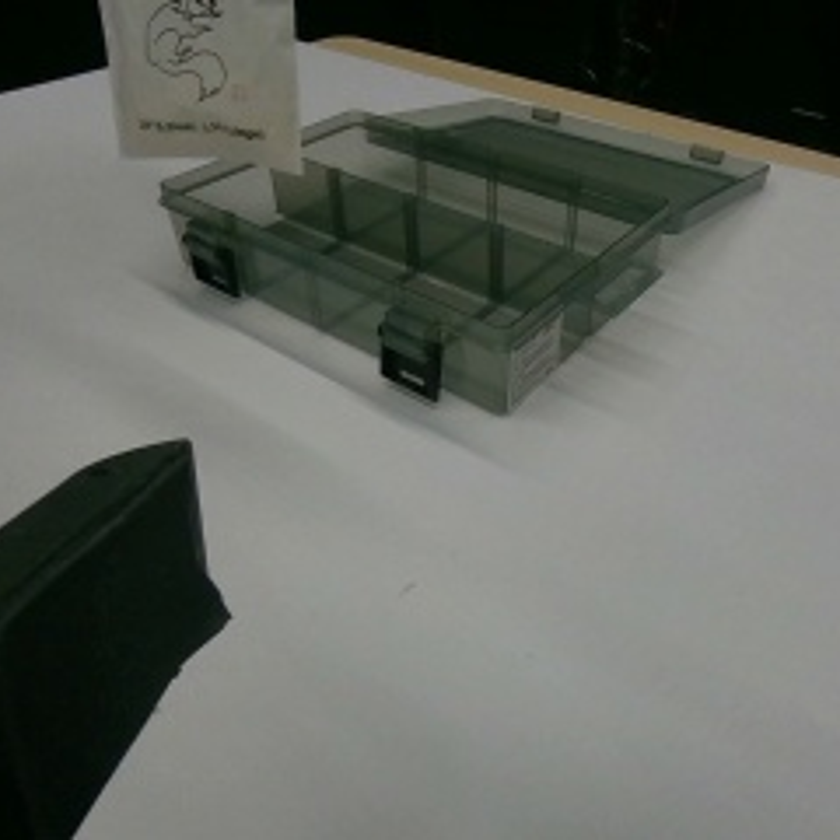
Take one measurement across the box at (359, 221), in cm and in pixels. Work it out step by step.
Real span ≈ 22.0 cm
Endpoints: (176, 175), (641, 292)
Apparent span = √((641 − 176)² + (292 − 175)²) = 479 px
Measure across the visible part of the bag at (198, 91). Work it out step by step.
Real span ≈ 6.7 cm
Endpoints: (113, 91), (299, 91)
Apparent span = 299 − 113 = 186 px
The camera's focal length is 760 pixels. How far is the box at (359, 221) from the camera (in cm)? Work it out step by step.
Distance from the camera = focal length × real span ÷ apparent span = 760 × 22.0 ÷ 479 = 34.9 cm
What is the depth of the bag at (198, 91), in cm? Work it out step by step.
Distance from the camera = focal length × real span ÷ apparent span = 760 × 6.7 ÷ 186 = 27.4 cm
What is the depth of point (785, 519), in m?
0.250
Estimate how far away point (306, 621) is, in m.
0.217
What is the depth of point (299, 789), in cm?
18.1
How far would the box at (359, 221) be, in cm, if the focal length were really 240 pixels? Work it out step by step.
Distance from the camera = focal length × real span ÷ apparent span = 240 × 22.0 ÷ 479 = 11.0 cm
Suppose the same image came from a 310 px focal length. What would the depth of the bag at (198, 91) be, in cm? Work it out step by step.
Distance from the camera = focal length × real span ÷ apparent span = 310 × 6.7 ÷ 186 = 11.2 cm
